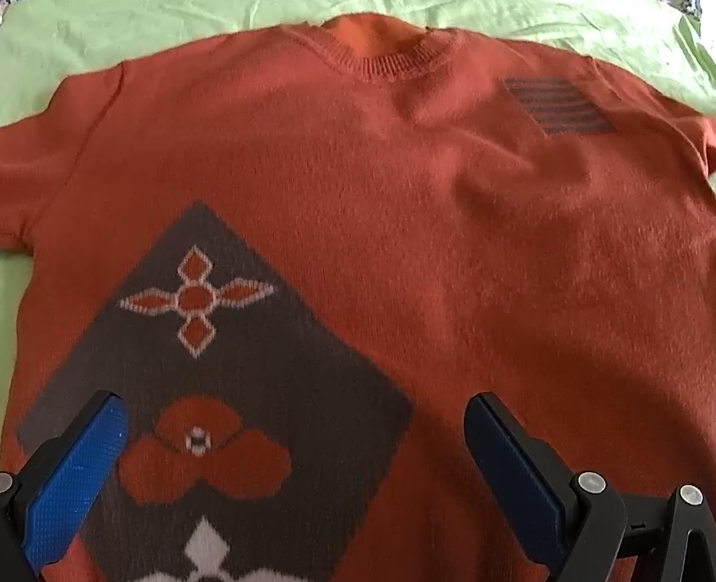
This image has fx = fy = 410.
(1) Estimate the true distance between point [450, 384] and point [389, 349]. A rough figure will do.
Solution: 3 centimeters
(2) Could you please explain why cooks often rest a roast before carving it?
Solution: Resting lets the juices settle back into the meat, so it stays moist when it is carved.
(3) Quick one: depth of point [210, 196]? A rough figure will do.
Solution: 22 centimeters
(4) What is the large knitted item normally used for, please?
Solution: Wearing to keep warm
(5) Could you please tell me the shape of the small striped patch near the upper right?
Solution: A slanted four-sided shape
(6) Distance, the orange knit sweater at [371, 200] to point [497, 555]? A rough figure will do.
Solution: 19 centimeters
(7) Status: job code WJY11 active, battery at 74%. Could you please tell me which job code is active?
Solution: The active job code is WJY11.
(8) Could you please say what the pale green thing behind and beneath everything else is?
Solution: It looks like a pale green cloth or sheet.
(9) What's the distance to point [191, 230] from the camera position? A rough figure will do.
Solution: 21 centimeters
